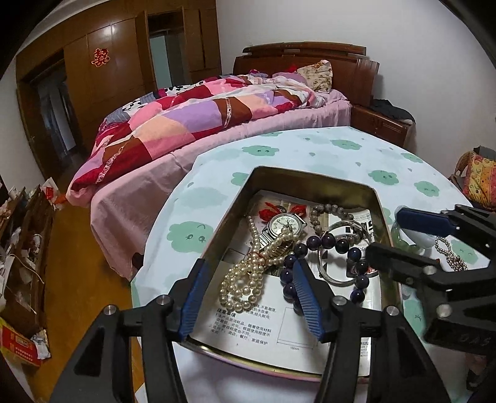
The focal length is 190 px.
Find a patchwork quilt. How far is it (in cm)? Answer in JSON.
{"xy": [166, 119], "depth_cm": 70.6}
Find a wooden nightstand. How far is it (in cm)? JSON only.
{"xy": [367, 121], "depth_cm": 122.8}
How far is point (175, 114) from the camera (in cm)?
73.0
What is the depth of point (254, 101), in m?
0.948
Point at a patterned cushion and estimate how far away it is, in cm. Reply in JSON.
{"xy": [317, 74], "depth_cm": 131.9}
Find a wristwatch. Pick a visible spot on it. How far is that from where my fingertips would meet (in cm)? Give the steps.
Where the fingertips would meet: at (249, 263), depth ≈ 13.1 cm
Wristwatch: at (281, 220), depth ≈ 19.8 cm
Forward = object depth - fingertip depth = 19.8 - 13.1 = 6.7 cm
Right of the fingertips ≈ 3.3 cm
Down from the fingertips ≈ -2.8 cm
Total distance = √(forward² + right² + down²) = √(6.7² + 3.3² + (-2.8)²) = 8.0 cm
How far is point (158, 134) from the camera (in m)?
0.674
